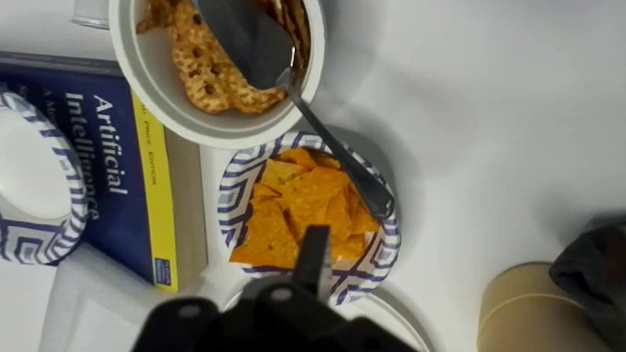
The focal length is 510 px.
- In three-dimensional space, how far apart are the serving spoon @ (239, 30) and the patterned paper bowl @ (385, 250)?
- 7 in
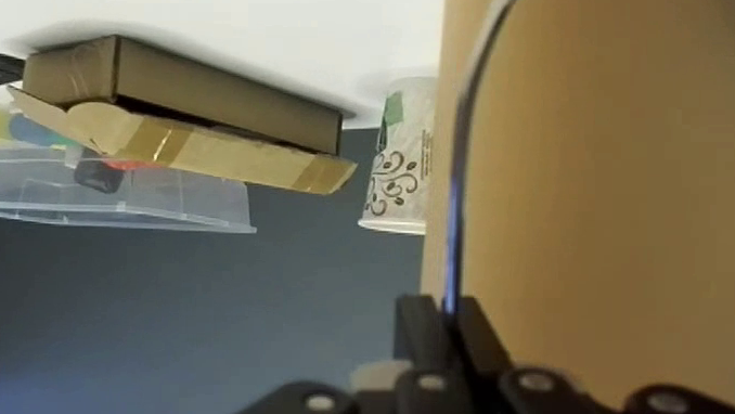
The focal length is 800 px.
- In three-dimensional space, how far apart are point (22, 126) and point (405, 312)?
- 30 in
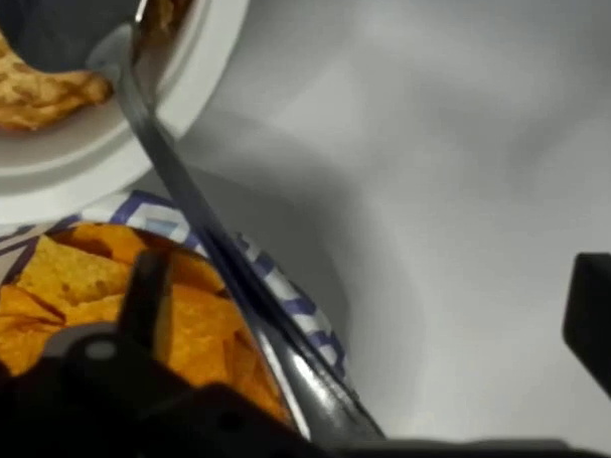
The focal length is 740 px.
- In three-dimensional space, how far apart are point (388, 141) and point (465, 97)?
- 1 in
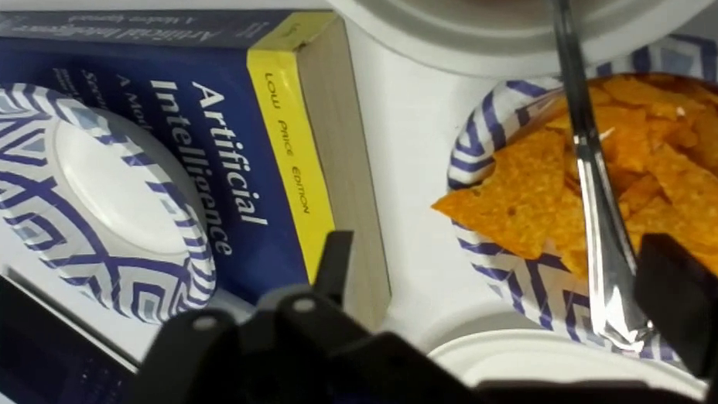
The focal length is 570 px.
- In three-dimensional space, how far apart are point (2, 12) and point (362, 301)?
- 11 in
